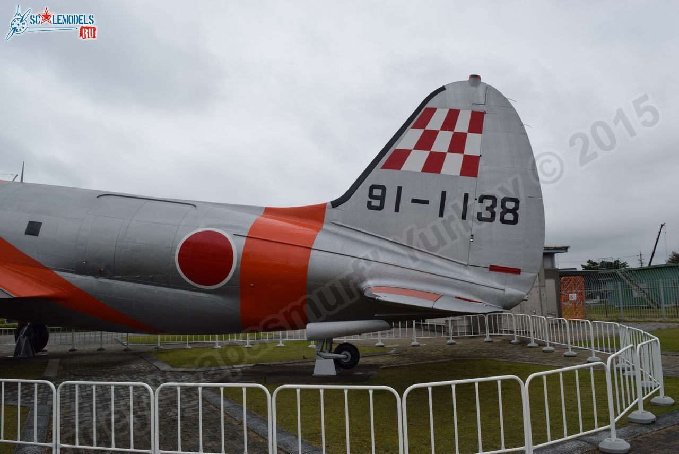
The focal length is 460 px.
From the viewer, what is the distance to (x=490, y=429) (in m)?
5.76

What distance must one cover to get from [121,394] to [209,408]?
239cm

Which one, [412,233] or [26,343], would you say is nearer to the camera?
[412,233]

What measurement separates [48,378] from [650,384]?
1205cm

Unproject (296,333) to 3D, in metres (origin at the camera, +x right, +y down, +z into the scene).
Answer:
(-1.95, 4.88, 20.84)

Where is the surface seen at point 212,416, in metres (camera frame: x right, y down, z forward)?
(-1.91, 2.85, 6.87)

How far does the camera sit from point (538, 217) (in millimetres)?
7867

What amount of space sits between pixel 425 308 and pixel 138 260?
17.9ft

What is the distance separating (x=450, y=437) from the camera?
5.57 metres

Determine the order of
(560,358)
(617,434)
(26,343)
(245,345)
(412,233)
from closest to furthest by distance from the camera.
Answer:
(617,434)
(412,233)
(560,358)
(26,343)
(245,345)

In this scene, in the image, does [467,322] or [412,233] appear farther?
[467,322]

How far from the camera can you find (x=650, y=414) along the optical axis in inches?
226

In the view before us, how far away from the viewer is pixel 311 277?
8117mm

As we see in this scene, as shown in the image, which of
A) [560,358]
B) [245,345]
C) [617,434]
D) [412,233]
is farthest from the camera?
[245,345]

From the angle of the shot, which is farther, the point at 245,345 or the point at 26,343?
the point at 245,345

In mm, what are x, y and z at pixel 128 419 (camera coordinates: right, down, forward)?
(-3100, 2831, 6699)

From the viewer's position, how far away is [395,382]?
8977 millimetres

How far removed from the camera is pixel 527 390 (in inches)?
180

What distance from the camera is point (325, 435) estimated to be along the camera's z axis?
231 inches

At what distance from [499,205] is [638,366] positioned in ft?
10.8

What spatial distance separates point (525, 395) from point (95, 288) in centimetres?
795

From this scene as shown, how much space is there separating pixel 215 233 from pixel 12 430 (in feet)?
13.6

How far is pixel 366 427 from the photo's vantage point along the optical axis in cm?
600
